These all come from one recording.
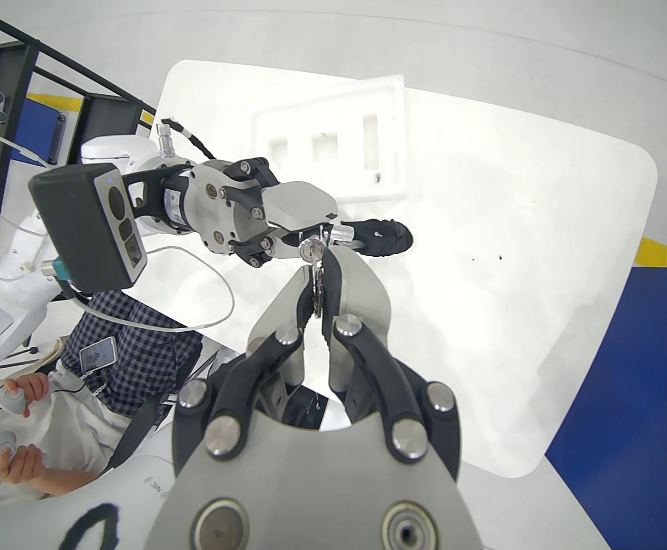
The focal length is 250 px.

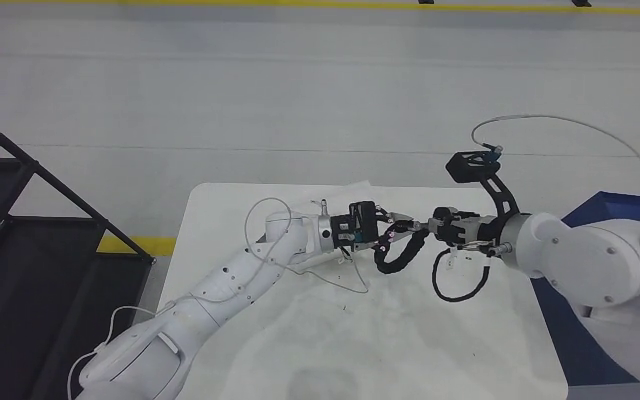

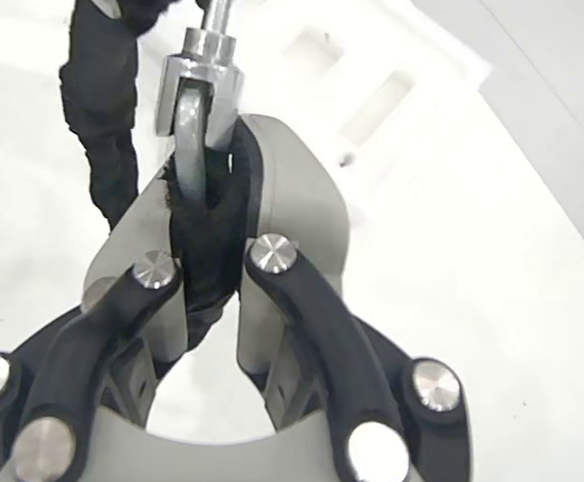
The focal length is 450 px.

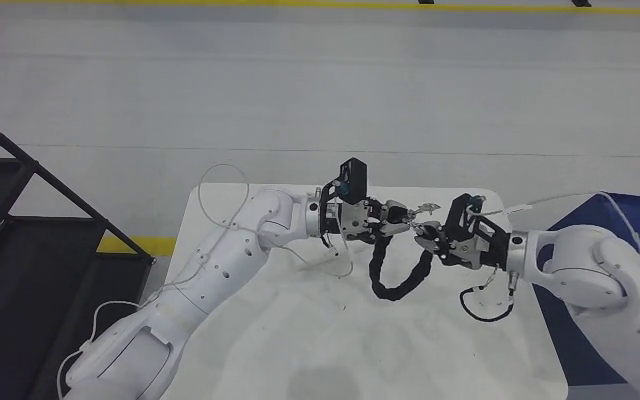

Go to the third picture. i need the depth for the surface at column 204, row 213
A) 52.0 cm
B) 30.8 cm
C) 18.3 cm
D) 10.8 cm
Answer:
D
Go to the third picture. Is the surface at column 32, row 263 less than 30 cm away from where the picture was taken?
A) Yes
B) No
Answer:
B
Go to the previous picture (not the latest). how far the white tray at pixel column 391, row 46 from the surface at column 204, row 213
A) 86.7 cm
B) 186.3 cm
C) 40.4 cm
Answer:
C
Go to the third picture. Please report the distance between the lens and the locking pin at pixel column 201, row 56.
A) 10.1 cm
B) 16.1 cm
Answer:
A
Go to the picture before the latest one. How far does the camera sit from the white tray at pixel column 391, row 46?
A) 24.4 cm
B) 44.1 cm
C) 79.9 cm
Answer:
B
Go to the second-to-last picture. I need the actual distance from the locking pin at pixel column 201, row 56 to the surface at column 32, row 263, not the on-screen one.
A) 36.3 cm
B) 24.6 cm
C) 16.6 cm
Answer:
A
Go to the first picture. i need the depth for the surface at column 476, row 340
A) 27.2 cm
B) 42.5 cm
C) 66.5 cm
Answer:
B
